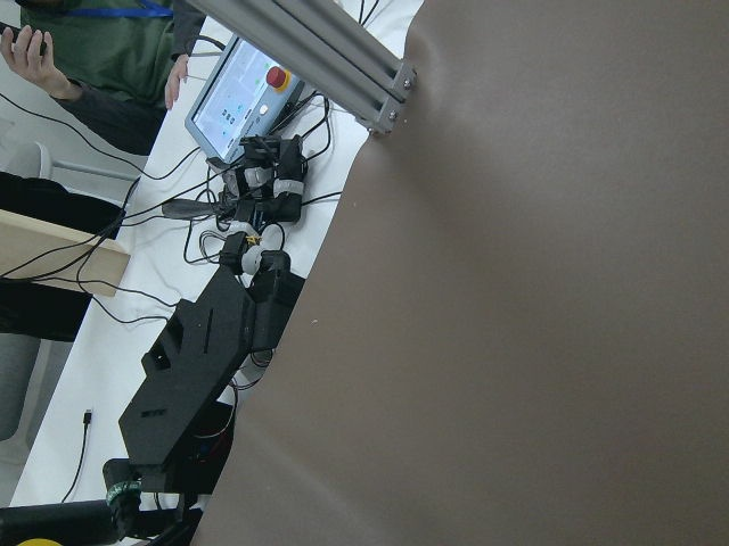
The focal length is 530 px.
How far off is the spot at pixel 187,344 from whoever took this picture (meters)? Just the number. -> 0.608
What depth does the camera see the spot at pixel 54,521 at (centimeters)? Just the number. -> 76.5
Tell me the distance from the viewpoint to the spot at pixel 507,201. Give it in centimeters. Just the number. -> 41.9
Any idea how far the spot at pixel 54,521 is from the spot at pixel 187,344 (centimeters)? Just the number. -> 40.5
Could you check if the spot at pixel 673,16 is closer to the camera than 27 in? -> yes
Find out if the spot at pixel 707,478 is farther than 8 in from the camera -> yes
